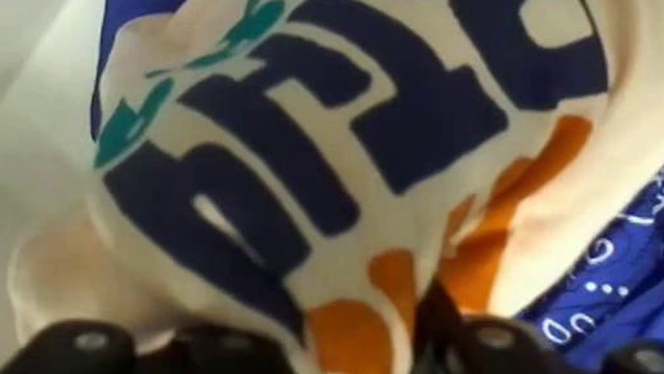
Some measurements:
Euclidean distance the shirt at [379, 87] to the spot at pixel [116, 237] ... 4.6 centimetres.
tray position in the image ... Tray not visible.
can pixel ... Not found.
